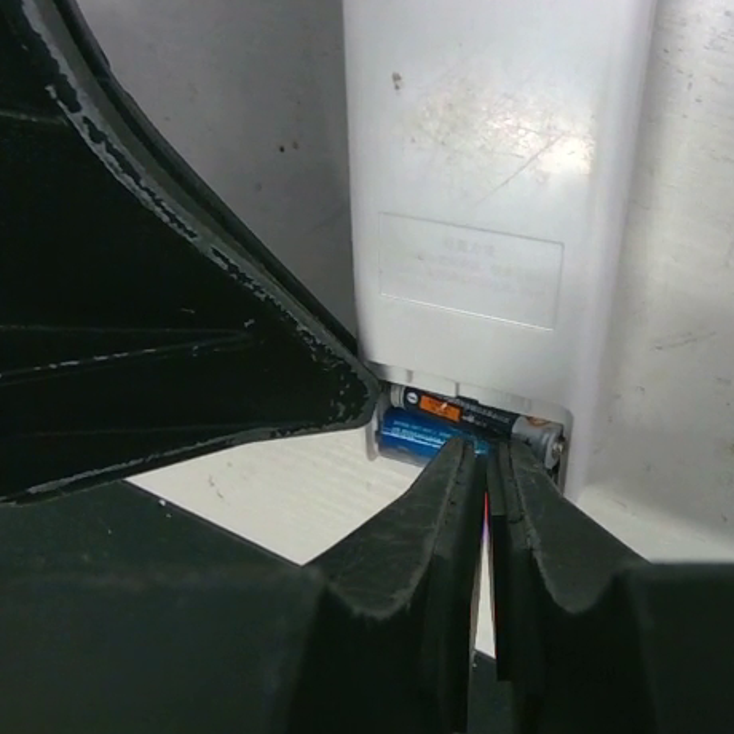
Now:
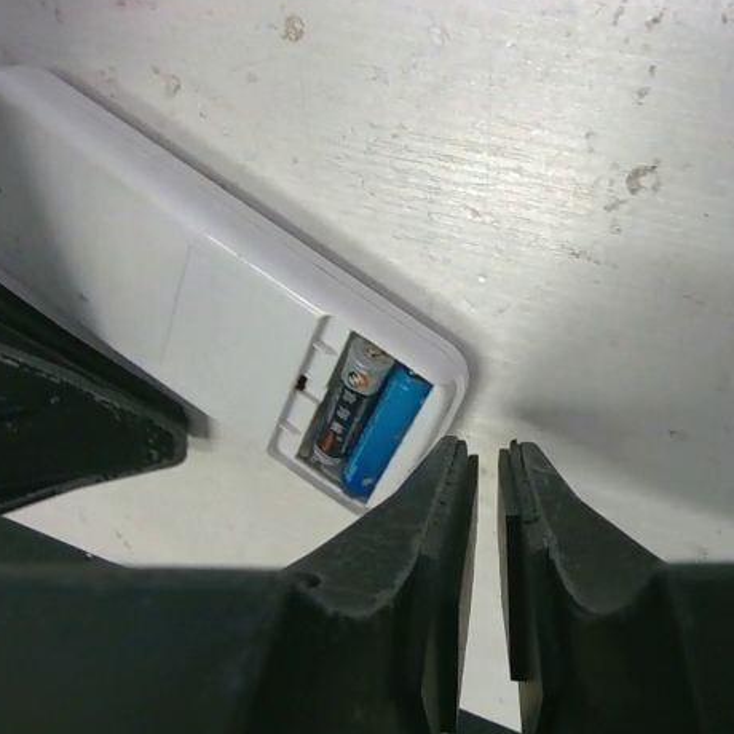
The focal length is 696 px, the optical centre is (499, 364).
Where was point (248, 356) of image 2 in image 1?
[509, 278]
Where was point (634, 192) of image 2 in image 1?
out of view
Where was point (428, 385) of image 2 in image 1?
moved
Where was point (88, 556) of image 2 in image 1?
[164, 500]
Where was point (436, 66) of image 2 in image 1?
out of view
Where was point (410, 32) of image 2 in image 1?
out of view
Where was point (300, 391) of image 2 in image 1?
moved
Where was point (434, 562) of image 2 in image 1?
on the gripper
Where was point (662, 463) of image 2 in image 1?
out of view
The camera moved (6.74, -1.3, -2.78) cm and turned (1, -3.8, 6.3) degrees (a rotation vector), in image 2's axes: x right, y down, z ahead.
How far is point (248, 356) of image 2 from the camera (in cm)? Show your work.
Match in image 1: (509, 278)
Lens distortion: small
Without the rotation = (509, 278) rotated by (-1, 3.8, -6.3) degrees = (546, 287)
Disparity in x = 546 − 248 = 298 px
Pixels from centre = 546 − 499 = 47 px
Depth = (focal length × move right − pixels from centre × move ahead) / disparity = (696 × 6.74 − 47 × (-2.78)) / 298 = (4691.04 − (-130.66)) / 298 = 4821.7 / 298 = 16.2 cm
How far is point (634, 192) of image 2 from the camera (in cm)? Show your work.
Match in image 1: out of view, so can't triangulate
Depth by eye ≈ 13.2 cm
